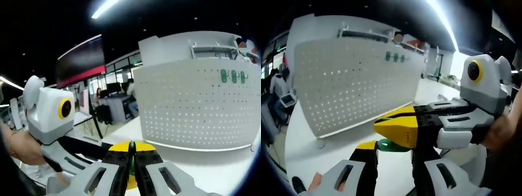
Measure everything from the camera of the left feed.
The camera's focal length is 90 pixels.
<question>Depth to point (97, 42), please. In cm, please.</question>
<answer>52.0</answer>
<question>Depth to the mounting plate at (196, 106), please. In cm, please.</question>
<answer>24.3</answer>
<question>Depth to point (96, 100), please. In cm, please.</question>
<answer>296.7</answer>
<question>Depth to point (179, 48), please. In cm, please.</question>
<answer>202.5</answer>
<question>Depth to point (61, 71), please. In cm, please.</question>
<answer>58.1</answer>
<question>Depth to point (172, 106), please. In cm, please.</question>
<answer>30.2</answer>
